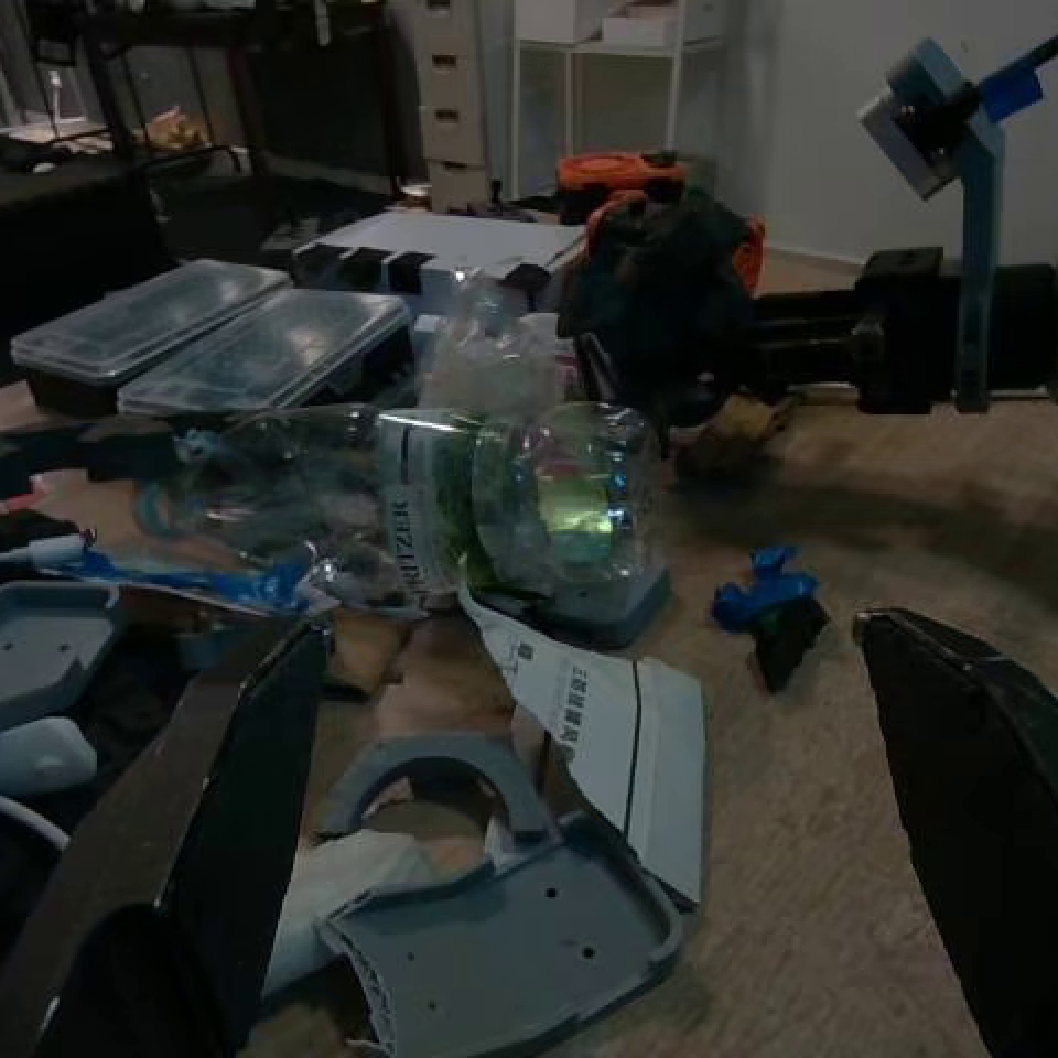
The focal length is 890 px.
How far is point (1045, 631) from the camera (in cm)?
31.3
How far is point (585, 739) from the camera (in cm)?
25.5
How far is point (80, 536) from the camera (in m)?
0.313
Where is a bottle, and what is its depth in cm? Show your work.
Pixel: (391, 501)
Endpoints: (409, 411), (409, 605)
Span in the image = 605 - 411 = 194 px
Actual span: about 7.2 cm
Distance from the camera = focal length * actual span / span in the image = 890 * 7.2 / 194 = 33.0 cm
